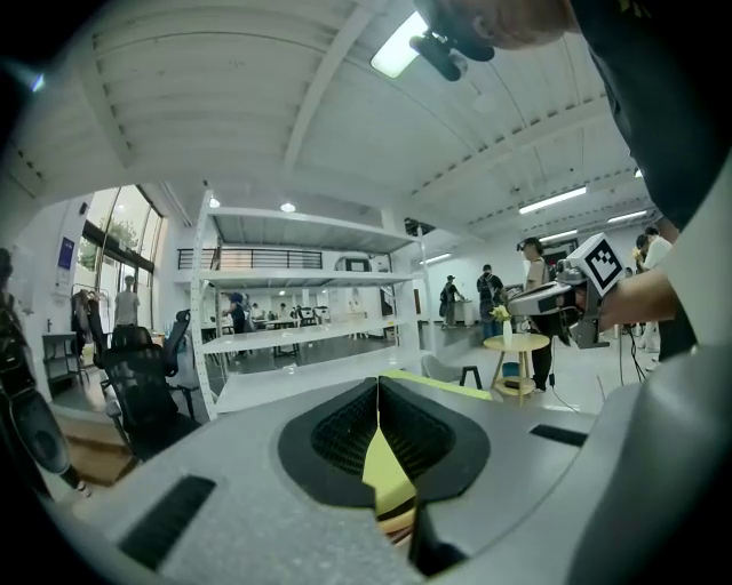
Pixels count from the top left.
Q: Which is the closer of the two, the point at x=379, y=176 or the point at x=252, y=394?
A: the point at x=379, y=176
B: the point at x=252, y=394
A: B
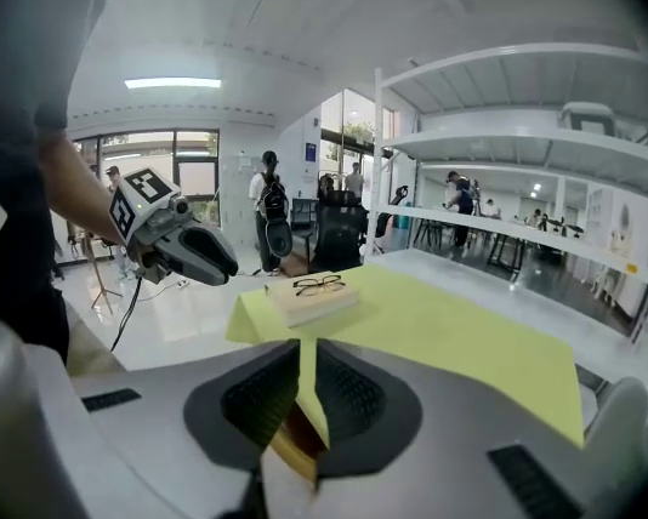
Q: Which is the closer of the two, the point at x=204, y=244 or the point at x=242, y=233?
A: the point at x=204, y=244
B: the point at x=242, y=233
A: A
